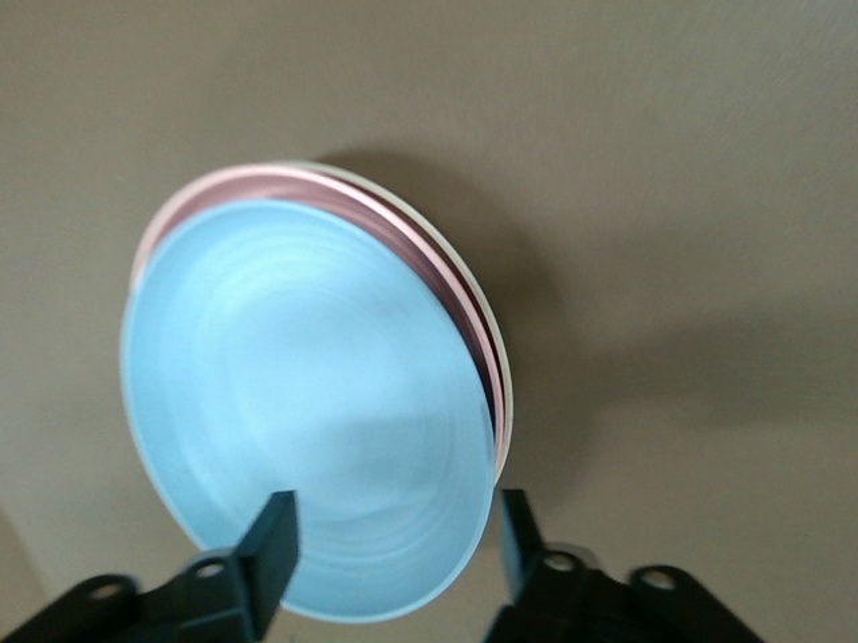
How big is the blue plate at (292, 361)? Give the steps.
Physical size ≈ 18.2 cm
Edge pixels: (184, 225), (432, 597)
Apparent size = sqrt((432 - 184)^2 + (597 - 225)^2) = 447 px
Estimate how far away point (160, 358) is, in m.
0.247
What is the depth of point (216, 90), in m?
0.259
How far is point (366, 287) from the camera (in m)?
0.221
